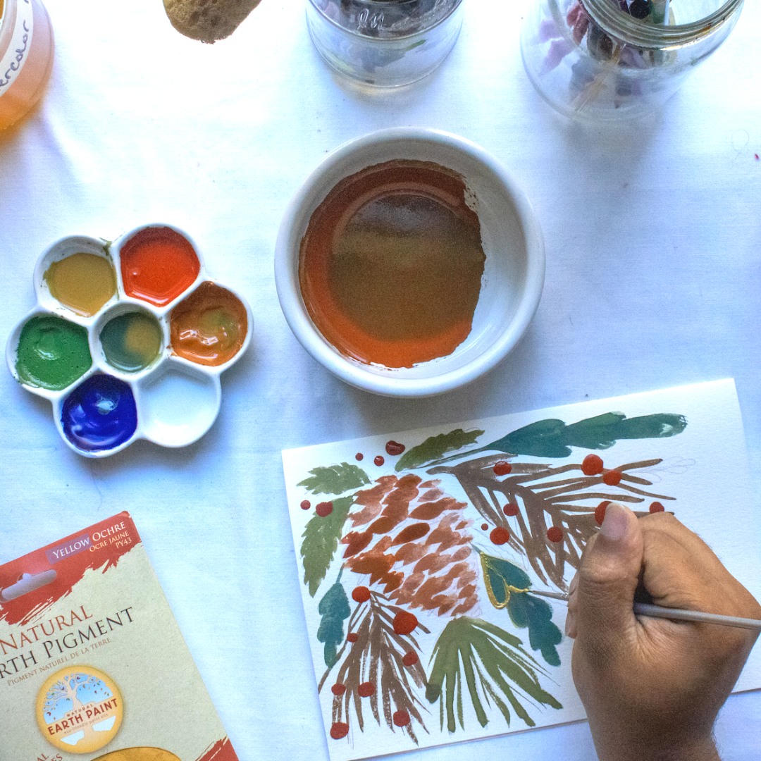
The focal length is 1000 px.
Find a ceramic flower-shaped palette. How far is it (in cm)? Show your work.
Pixel: (129, 339)
Opposite edges: (28, 389), (229, 288)
Apparent span = √((229 − 28)² + (389 − 288)²) = 225 px
Physical span ≈ 9.0 cm
Distance from the camera = focal length × physical span ÷ apparent span = 1000 × 9.0 ÷ 225 = 40.0 cm
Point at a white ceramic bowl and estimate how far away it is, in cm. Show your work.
Pixel: (496, 282)
Opposite edges: (297, 191), (530, 316)
Apparent span = √((530 − 297)² + (316 − 191)²) = 264 px
Physical span ≈ 9.9 cm
Distance from the camera = focal length × physical span ÷ apparent span = 1000 × 9.9 ÷ 264 = 37.5 cm
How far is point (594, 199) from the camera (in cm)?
40.0
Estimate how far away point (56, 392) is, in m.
0.396
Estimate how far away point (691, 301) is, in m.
0.402
